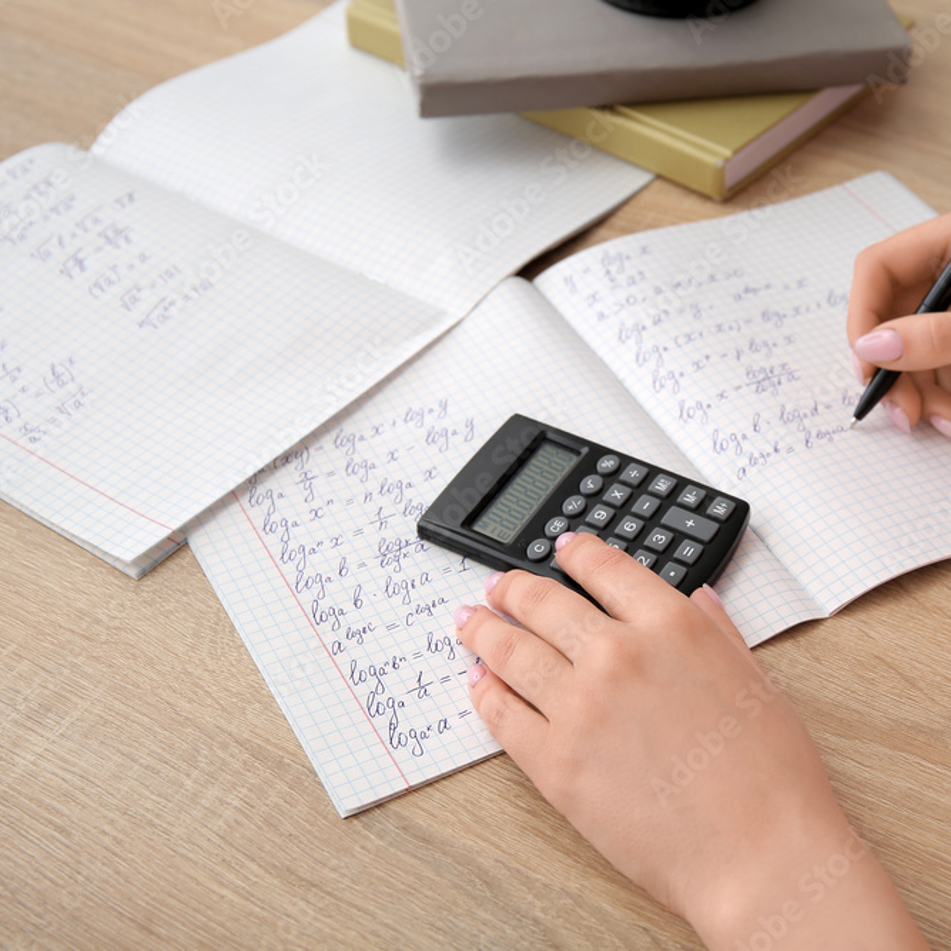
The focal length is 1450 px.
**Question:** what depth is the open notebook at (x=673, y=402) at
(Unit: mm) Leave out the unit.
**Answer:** 507

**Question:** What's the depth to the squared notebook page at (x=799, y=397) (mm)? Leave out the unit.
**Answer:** 511

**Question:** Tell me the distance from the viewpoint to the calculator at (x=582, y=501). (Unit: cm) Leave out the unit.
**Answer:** 46.4

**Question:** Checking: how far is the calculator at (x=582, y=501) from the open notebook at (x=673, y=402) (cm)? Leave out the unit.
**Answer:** 6.3

